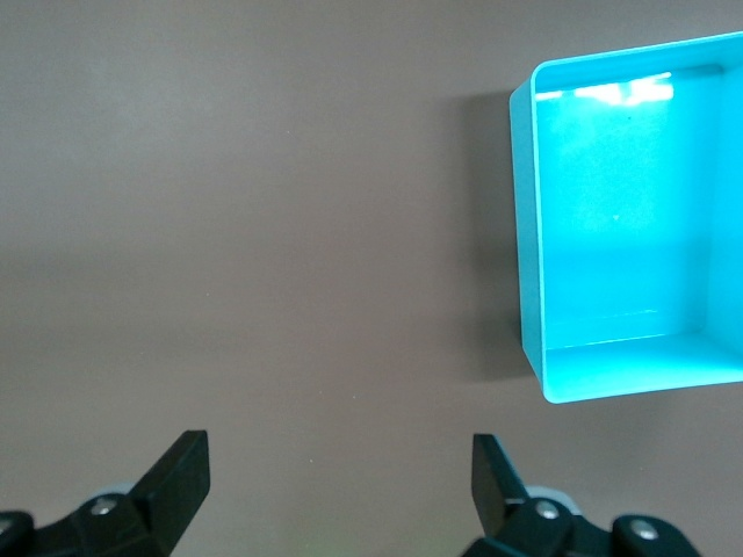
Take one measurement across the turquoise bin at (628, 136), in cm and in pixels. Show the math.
True size ≈ 31.8 cm
Edges: (625, 50), (643, 391)
Apparent size = √((643 - 625)² + (391 - 50)²) = 341 px
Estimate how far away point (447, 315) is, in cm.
53.2
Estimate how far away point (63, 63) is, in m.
0.464
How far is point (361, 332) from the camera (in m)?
0.539
